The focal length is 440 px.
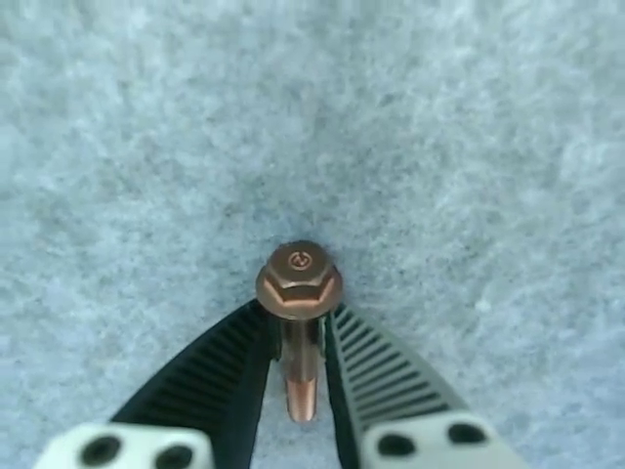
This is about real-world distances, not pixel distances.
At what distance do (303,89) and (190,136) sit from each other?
3.0cm

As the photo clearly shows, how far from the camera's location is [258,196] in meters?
0.12

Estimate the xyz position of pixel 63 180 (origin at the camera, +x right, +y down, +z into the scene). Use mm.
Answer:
(-64, -14, 114)

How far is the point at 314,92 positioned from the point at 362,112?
0.01 m

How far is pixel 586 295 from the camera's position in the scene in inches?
5.44

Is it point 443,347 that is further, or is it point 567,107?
point 443,347

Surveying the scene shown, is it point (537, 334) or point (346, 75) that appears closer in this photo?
point (346, 75)

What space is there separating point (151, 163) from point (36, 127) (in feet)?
0.09

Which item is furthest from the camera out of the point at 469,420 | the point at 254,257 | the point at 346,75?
the point at 254,257

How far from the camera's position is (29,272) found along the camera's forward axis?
0.13 metres

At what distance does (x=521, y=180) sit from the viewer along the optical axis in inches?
4.59

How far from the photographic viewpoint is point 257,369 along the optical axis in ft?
0.34

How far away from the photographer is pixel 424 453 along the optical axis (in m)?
0.07

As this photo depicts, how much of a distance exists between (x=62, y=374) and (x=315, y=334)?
94mm

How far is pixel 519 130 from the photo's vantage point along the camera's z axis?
0.11 meters

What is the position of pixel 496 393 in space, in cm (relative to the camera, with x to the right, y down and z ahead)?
(6.8, 5.9, 16.4)

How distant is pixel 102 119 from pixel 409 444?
9.6 cm

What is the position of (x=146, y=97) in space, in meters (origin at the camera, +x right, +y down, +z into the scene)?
(-0.039, -0.032, 0.103)

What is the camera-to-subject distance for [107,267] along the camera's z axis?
0.422 ft

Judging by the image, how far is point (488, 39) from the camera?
9.9 cm

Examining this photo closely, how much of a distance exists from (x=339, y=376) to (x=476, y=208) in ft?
0.20

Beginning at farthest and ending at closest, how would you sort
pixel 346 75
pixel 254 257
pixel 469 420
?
pixel 254 257, pixel 346 75, pixel 469 420

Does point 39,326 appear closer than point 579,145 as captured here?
No
